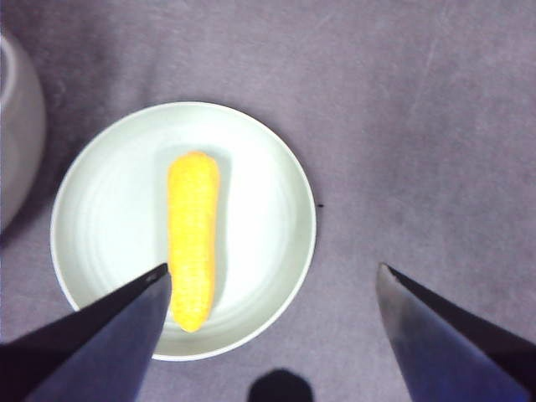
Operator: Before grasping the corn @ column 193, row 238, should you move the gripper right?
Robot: nope
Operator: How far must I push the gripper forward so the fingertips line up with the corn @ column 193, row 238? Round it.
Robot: 0.13 m
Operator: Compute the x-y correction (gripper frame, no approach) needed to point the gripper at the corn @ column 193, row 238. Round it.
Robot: left: 0.06 m, down: 0.05 m
